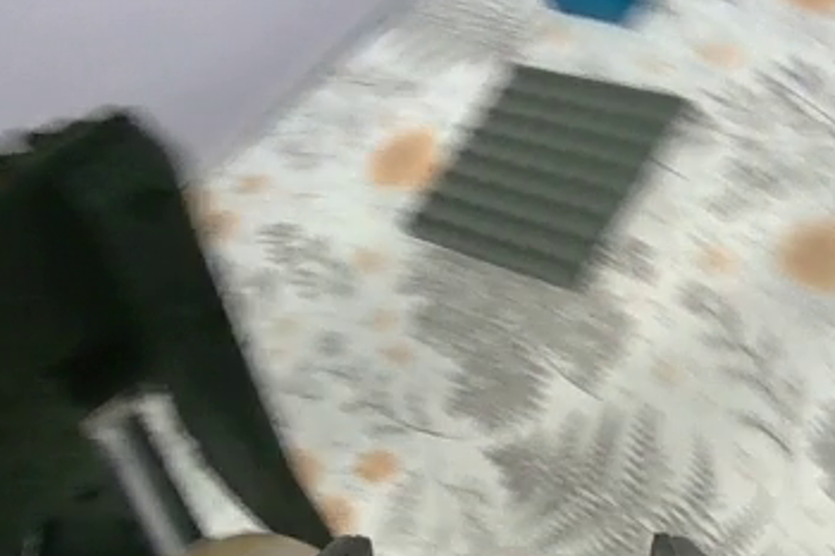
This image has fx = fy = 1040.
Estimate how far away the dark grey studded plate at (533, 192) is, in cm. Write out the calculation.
Actual size ≈ 12.6 cm
Edge pixels: (488, 260), (597, 81)
Apparent size = √((597 - 488)² + (260 - 81)²) = 210 px
Distance from the camera = focal length · actual size / apparent size = 1040 · 12.6 / 210 = 62.4 cm
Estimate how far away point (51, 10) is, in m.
0.678
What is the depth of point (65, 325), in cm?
21.9
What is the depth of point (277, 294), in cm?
64.1
